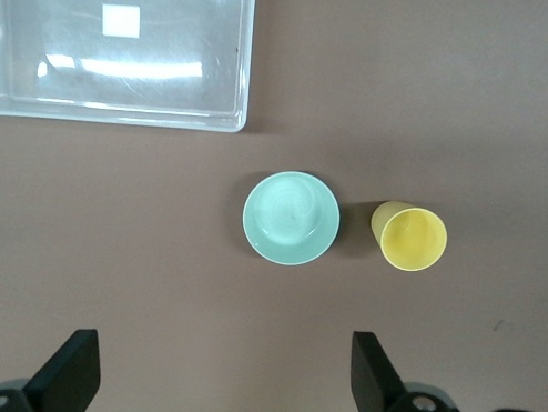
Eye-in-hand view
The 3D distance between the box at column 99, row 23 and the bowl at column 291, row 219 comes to 13.4 inches.
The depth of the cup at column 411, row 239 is 22.5 inches.
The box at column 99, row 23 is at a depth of 19.8 inches.
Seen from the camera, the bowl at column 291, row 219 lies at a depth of 22.3 inches.
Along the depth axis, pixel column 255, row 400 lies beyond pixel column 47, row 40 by 5.0 inches.
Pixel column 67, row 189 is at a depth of 21.5 inches.
